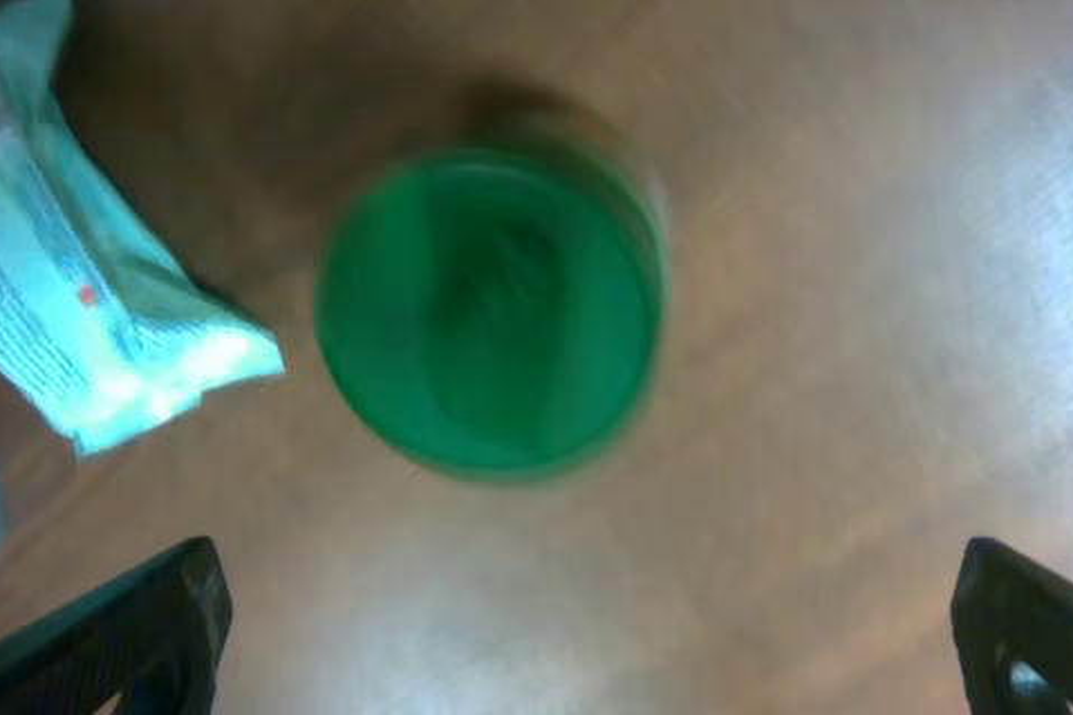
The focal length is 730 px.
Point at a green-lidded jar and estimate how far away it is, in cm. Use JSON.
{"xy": [493, 281], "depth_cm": 13.0}
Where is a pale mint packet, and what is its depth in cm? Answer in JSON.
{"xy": [59, 285], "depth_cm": 19.8}
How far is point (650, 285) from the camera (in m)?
0.128
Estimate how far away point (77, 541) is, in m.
0.277
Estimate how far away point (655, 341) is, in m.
0.132
